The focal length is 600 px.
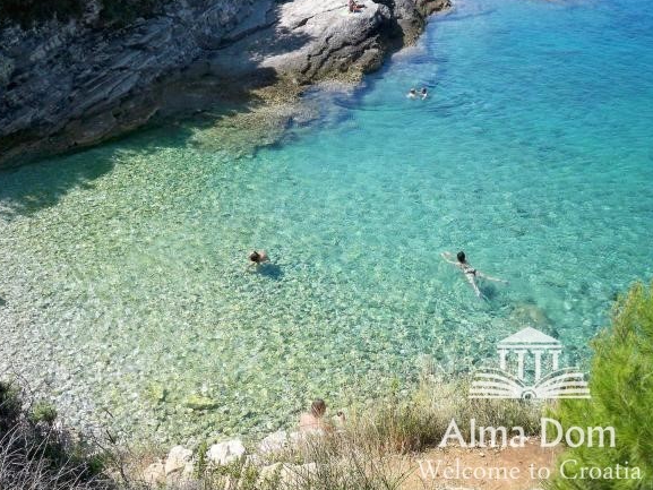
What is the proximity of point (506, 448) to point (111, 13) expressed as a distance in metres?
21.3

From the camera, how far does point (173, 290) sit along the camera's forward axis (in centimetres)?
1422

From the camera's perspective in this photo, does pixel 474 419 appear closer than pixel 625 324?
No

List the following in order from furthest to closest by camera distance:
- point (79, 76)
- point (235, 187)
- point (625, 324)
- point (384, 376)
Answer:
point (79, 76) → point (235, 187) → point (384, 376) → point (625, 324)

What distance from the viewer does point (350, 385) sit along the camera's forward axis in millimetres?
11650

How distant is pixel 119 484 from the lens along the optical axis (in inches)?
275

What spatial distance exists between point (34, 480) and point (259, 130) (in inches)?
684

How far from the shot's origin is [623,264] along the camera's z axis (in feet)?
50.1

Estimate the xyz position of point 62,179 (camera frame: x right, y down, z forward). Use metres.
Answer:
(-8.14, -2.03, 18.55)

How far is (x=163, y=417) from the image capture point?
11037 mm

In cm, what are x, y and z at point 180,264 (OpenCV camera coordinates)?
(-366, 48, 1507)

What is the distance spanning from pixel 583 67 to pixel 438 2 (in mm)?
12143

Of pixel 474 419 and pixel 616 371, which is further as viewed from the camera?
pixel 474 419

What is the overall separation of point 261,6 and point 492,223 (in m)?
21.0

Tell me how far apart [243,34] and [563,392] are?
25.6 metres

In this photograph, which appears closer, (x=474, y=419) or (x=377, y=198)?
(x=474, y=419)

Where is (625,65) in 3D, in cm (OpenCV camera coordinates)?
(1406, -847, 2838)

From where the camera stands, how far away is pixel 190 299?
45.8ft

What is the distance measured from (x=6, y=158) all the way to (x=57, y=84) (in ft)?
11.9

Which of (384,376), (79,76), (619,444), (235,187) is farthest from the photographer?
(79,76)

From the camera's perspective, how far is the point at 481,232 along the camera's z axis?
16.7 metres

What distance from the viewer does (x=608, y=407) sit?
5554mm

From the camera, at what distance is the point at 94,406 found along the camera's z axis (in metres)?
11.2
